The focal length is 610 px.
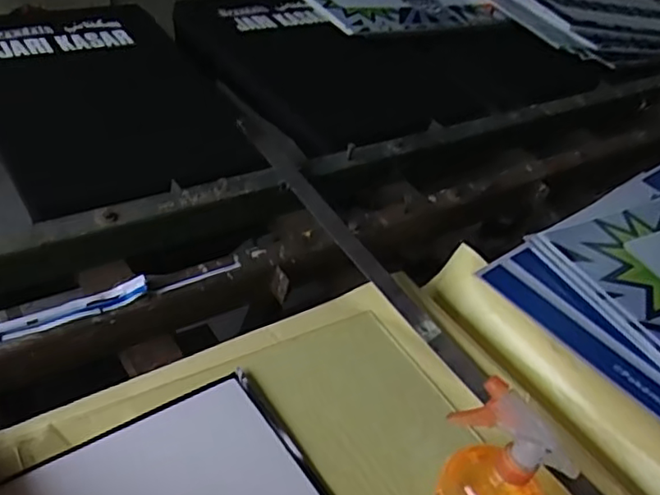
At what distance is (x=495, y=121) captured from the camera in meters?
1.106

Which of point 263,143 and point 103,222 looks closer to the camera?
point 103,222

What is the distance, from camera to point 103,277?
753 mm

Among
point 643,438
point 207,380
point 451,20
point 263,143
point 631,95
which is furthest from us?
point 451,20

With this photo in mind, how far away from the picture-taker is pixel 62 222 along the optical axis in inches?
28.06

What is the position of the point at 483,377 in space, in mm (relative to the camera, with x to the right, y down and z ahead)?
(172, 147, 697)

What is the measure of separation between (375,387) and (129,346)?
0.892ft

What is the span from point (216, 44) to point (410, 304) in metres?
0.839

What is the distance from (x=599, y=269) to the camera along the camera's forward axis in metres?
0.727

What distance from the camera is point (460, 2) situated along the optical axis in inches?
58.85

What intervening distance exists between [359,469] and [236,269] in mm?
259

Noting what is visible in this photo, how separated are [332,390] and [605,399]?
1.071 ft

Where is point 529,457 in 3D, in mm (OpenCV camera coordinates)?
(155, 166, 487)

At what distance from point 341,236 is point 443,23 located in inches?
32.24

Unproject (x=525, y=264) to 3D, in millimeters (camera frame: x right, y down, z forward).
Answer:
(229, 21, 742)

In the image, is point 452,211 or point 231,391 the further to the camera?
point 452,211

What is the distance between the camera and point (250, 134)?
85.5 cm

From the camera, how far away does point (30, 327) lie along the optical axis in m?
0.575

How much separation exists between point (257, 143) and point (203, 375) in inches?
14.30

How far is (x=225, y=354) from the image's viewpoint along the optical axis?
66.3 cm

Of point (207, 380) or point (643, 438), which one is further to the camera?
point (643, 438)

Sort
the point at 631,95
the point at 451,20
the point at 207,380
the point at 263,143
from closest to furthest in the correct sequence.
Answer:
the point at 207,380 → the point at 263,143 → the point at 631,95 → the point at 451,20

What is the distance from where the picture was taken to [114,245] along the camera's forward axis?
0.746m
